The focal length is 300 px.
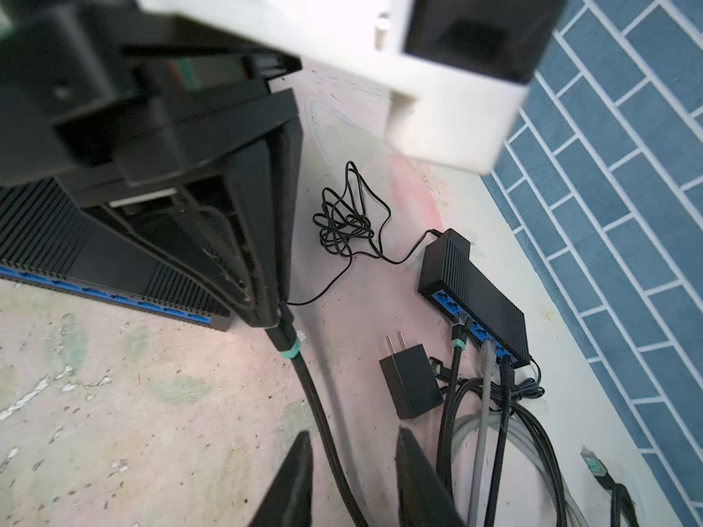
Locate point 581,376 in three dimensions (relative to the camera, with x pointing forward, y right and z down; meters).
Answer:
(0.403, 0.314, 0.144)

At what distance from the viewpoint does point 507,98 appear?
0.224 feet

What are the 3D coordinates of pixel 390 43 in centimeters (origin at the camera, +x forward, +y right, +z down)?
(6.5, 0.8, -4.4)

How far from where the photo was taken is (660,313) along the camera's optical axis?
382 mm

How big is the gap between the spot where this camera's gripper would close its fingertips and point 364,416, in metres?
0.16

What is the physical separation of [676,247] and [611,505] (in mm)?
293

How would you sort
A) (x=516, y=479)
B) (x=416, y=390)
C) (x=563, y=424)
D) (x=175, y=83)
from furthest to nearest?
(x=563, y=424)
(x=516, y=479)
(x=416, y=390)
(x=175, y=83)

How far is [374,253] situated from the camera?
0.32m

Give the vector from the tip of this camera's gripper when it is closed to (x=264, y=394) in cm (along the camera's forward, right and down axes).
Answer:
(11.7, -6.1, 3.4)

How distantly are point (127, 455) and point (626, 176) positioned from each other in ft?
1.90

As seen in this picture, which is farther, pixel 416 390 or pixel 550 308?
pixel 550 308

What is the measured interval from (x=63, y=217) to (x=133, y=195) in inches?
5.40

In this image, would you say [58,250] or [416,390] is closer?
[58,250]

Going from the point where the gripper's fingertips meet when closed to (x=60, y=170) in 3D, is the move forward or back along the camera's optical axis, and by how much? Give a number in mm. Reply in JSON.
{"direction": "back", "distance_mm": 29}

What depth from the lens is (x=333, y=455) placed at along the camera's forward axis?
198 mm

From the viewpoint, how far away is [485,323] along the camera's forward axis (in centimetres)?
28.6

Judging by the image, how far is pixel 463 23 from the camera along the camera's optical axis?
62 mm

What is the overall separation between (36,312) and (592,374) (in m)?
0.59

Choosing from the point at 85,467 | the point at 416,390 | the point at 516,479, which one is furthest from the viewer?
the point at 516,479

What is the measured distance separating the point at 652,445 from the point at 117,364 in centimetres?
62.6

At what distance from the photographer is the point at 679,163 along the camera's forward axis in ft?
1.17

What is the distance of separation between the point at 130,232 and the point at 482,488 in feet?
1.03

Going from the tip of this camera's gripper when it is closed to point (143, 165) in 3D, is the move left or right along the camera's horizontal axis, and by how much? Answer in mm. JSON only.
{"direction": "left", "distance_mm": 45}

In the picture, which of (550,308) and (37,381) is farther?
(550,308)

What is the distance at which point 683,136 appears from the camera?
1.156 feet

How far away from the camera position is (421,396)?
0.780 ft

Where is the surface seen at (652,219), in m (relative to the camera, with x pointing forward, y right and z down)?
(0.380, 0.381, -0.053)
